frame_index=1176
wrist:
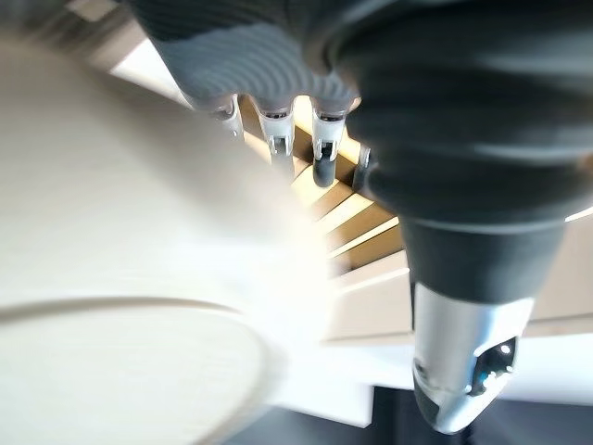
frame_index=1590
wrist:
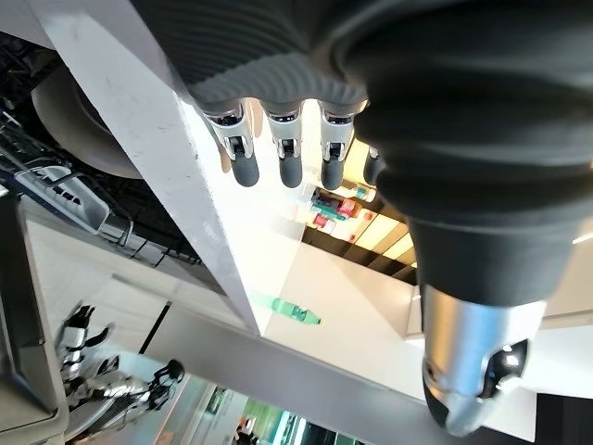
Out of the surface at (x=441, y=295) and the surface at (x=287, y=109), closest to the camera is the surface at (x=441, y=295).
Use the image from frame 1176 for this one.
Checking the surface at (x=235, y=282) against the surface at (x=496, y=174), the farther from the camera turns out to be the surface at (x=235, y=282).
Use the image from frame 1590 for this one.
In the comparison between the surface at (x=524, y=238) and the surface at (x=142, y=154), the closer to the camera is the surface at (x=524, y=238).
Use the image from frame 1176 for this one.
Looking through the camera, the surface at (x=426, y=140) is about 59 mm away.
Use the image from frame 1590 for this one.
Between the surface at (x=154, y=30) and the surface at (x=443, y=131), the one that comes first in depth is the surface at (x=443, y=131).
